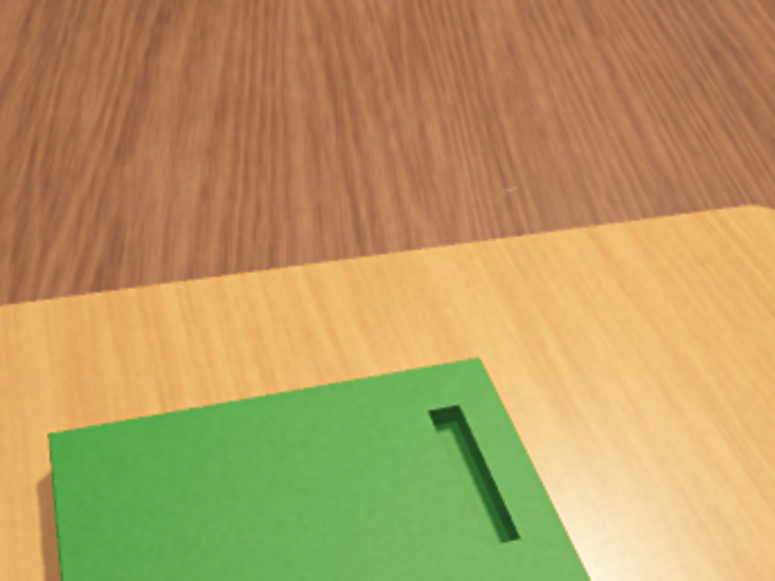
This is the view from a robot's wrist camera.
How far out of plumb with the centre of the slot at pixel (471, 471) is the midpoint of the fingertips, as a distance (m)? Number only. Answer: 0.071
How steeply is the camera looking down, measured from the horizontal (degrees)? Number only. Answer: 42
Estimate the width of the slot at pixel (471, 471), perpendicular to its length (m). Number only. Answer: 0.008
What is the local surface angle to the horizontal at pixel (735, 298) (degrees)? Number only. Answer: 0
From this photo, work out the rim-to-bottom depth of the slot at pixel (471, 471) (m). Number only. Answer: 0.006
